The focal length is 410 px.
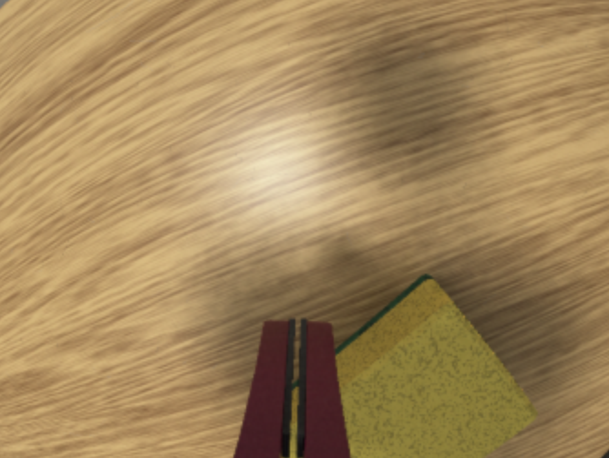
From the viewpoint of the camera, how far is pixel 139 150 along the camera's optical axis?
0.546 ft

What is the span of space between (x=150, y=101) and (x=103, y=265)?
0.258 ft

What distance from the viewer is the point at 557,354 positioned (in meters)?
0.17

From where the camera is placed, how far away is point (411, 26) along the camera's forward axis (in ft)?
0.50

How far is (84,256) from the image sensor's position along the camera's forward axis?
177 millimetres

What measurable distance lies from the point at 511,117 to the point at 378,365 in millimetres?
117

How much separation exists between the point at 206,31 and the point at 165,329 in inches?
5.31

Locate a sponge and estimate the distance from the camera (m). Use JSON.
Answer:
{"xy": [416, 402], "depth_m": 0.141}

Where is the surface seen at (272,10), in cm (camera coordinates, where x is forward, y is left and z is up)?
(15.3, 1.2, 9.1)

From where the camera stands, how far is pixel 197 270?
0.17 m

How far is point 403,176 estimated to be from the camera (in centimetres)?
16.4

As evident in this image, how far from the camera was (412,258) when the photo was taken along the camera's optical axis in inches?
6.68

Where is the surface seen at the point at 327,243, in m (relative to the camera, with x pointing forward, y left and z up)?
(0.170, -0.009, -0.006)

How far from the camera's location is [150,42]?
15.7 cm

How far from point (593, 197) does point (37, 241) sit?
10.64 inches
